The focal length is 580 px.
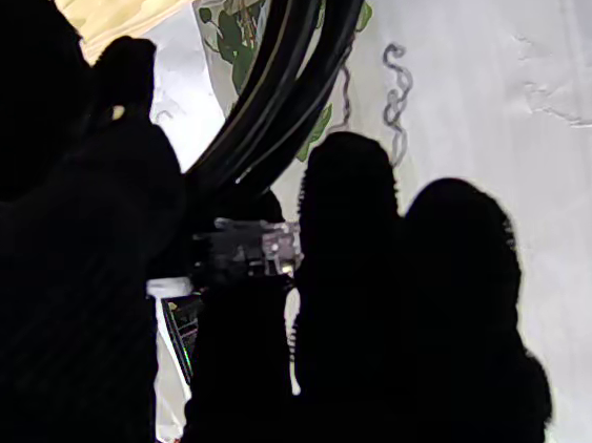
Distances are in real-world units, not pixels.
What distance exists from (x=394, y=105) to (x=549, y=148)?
0.186 meters

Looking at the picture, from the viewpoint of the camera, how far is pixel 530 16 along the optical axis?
21.41 inches

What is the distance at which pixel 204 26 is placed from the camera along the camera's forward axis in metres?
0.920

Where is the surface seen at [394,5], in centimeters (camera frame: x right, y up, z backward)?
(10.6, 23.8, -64.7)

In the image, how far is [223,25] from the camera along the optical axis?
887 mm

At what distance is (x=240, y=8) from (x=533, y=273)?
0.548m

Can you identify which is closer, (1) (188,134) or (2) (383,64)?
(2) (383,64)

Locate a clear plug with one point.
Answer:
(256,248)

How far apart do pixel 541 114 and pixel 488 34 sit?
0.310ft

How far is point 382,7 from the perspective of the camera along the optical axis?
662 millimetres

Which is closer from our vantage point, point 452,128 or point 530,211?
point 530,211

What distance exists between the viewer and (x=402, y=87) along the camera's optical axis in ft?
2.193

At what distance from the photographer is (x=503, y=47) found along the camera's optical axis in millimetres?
569

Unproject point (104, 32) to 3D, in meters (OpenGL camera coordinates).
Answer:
(-0.153, 0.151, -0.443)

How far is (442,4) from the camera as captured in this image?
0.605 meters

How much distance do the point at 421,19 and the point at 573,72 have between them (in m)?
0.172

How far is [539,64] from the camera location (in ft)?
1.793

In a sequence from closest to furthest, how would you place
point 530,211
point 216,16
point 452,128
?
point 530,211, point 452,128, point 216,16
